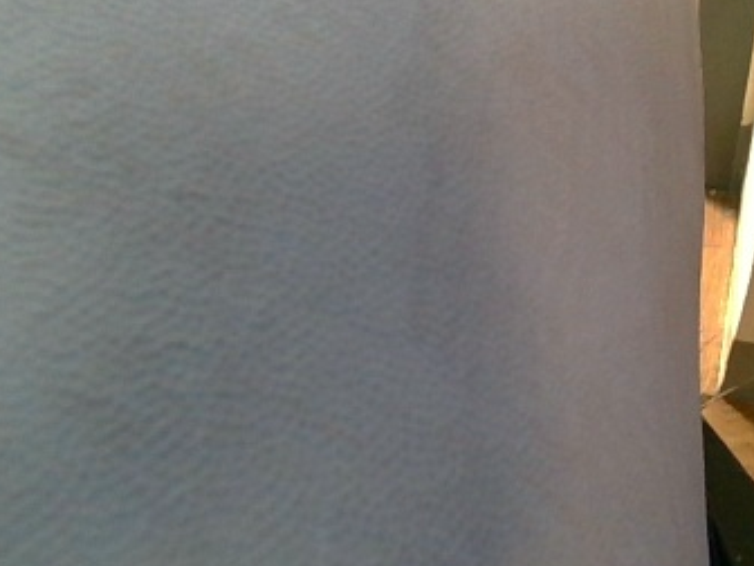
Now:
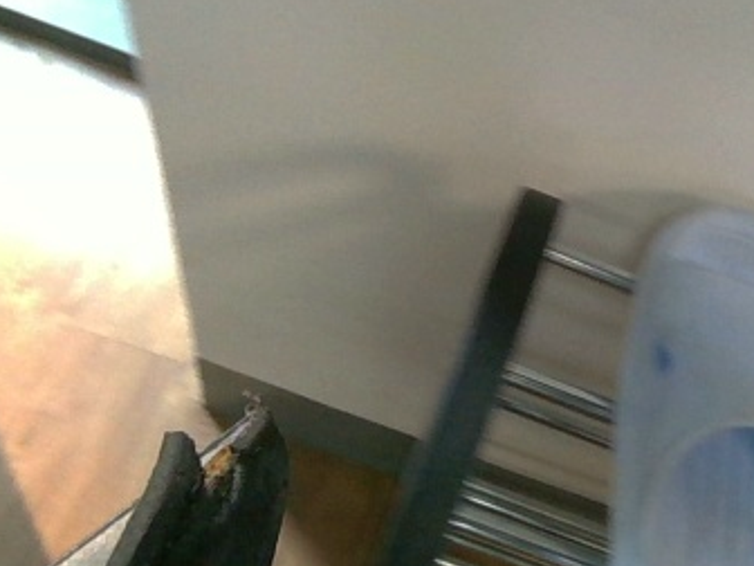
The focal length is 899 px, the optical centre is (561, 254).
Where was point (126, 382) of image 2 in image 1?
hidden
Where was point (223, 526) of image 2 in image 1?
on the gripper
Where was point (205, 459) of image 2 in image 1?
on the gripper
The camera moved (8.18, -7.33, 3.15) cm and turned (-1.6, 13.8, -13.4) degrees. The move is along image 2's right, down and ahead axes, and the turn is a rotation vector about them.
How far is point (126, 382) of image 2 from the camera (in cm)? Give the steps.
Same point in image 1: hidden, so can't triangulate
Depth ~ 82.2 cm
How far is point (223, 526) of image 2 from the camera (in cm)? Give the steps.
Same point in image 1: it moves with the camera, so can't triangulate
Depth ~ 8.3 cm
